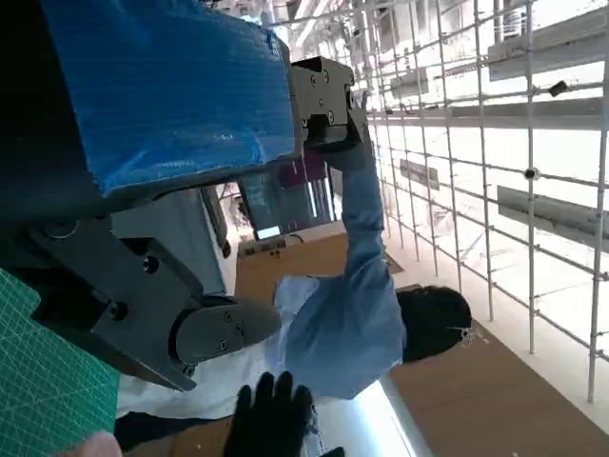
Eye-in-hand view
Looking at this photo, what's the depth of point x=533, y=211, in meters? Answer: 2.581 meters
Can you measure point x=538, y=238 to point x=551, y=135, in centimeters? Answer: 73.5 centimeters
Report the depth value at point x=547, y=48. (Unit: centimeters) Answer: 215.3 centimeters
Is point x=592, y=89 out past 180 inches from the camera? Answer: no
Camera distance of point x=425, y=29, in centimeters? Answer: 335.4 centimeters
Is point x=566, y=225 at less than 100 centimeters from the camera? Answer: no
